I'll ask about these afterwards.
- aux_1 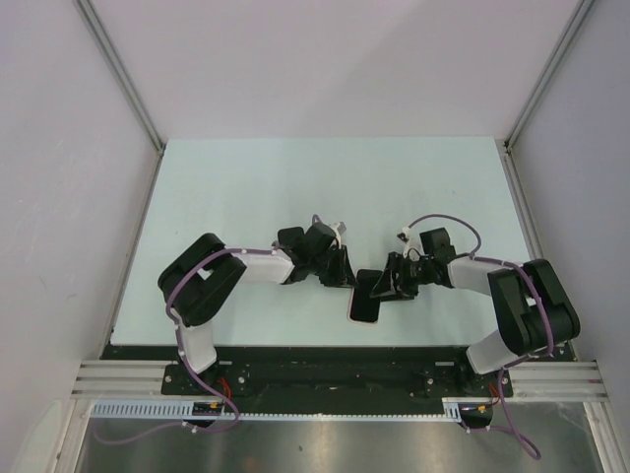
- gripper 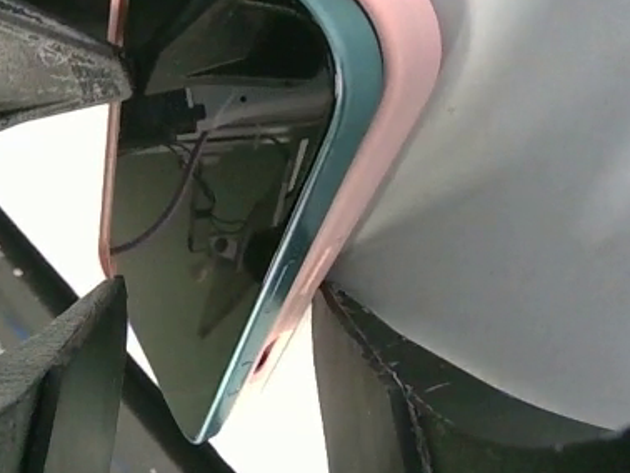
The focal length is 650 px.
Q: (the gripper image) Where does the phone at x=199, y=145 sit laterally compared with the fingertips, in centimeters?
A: My estimate is 0.4 cm left.
